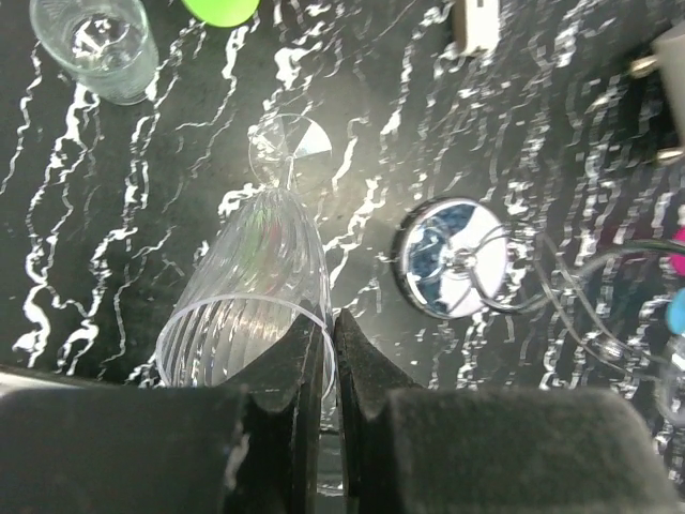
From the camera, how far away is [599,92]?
1.746 feet

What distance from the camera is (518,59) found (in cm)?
49.1

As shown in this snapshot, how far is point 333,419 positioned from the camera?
1.565ft

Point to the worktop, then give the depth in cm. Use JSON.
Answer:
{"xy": [130, 225], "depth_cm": 39.3}

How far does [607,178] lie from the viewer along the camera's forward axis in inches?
21.76

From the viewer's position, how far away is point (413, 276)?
465 mm

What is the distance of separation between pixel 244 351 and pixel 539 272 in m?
0.488

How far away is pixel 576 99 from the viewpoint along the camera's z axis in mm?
522

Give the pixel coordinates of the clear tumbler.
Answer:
[94,44]

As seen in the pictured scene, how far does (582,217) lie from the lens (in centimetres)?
54.9

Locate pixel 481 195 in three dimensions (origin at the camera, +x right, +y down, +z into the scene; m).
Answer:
(0.174, -0.077, 0.499)

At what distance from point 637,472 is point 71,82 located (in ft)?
1.485

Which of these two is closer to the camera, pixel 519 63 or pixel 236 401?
pixel 236 401

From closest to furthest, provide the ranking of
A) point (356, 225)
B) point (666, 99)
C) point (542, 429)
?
point (542, 429) → point (356, 225) → point (666, 99)

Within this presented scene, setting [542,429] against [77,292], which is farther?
[77,292]

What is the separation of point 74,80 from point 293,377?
40.0cm

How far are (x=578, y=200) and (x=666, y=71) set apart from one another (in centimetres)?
17.4

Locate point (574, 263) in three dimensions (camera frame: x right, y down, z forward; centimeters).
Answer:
(31.9, 0.5, 55.5)

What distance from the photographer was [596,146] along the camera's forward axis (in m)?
0.541
